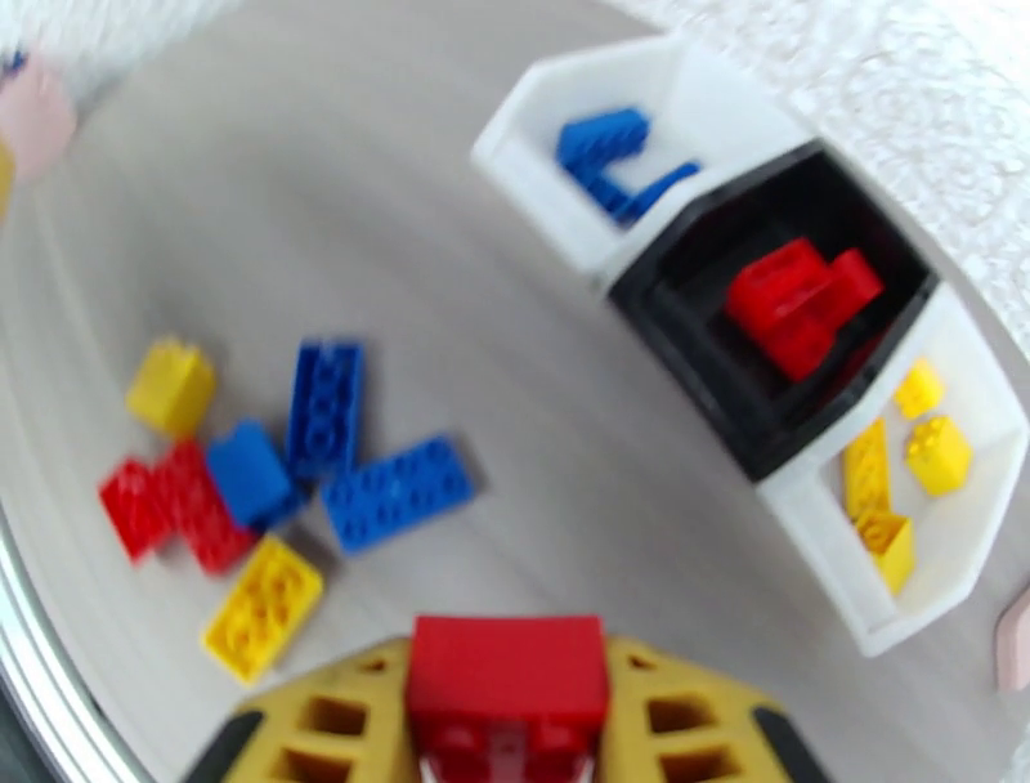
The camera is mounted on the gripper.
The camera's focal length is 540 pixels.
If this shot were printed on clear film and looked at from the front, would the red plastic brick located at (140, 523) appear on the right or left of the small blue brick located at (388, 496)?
left
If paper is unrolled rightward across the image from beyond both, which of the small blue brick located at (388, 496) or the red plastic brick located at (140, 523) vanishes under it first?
the red plastic brick
